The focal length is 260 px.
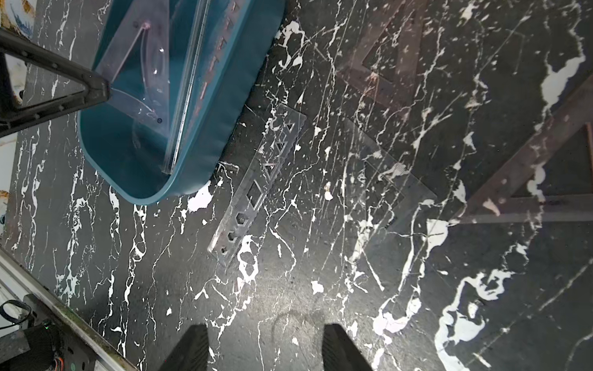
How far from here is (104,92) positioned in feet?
0.599

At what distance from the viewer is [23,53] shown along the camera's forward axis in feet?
0.492

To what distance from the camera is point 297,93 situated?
244 millimetres

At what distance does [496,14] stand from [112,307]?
1.596 ft

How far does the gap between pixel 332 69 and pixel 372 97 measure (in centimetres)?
4.3

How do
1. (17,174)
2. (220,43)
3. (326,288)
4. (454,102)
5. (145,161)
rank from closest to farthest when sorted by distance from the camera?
(454,102)
(326,288)
(220,43)
(145,161)
(17,174)

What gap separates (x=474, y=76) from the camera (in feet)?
0.649

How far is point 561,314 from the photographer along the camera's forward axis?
0.586 ft

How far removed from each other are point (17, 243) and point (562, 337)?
2.414ft

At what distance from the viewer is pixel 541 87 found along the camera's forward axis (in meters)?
0.185

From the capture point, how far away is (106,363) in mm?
326

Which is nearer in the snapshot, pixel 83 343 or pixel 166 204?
pixel 166 204

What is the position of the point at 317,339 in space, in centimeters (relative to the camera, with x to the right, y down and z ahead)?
(1.7, 12.5, 23.0)

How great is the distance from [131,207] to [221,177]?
0.149 meters

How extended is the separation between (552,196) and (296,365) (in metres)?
0.220

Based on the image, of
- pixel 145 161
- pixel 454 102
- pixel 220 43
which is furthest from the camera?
pixel 145 161

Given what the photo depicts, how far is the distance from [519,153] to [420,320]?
0.124m

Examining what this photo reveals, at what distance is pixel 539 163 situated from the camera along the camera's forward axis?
184 millimetres

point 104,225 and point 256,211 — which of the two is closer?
point 256,211

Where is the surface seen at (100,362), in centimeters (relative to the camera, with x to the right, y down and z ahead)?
(-27.2, 22.9, 33.2)

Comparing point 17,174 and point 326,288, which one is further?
point 17,174

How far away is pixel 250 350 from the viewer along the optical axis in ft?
0.831

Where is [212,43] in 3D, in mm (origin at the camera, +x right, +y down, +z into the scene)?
(-93, -144, 278)
